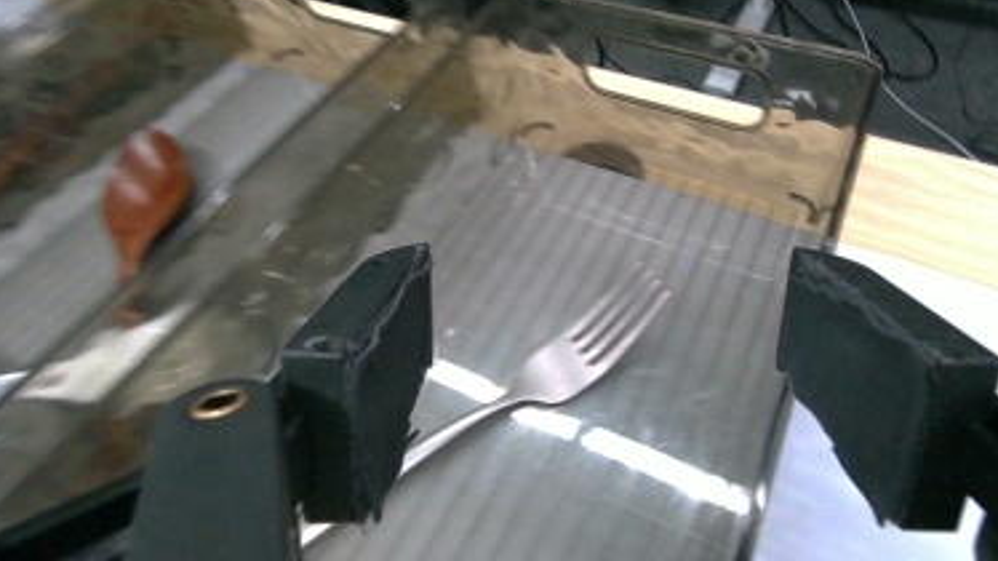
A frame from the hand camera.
**Question:** How long is the wooden spoon at (150,180) from one end to the other, in cm? Roughly is fine. Spell it out.
**Answer:** six centimetres

**Question:** Which object, the fork at (575,359) or the wooden spoon at (150,180), has more distance to the camera?
**Answer:** the wooden spoon

**Question:** Judging from the image, how far is the fork at (575,359) from the wooden spoon at (150,180), in cm? Roughly is fine. Spell it out.
**Answer:** twenty-two centimetres

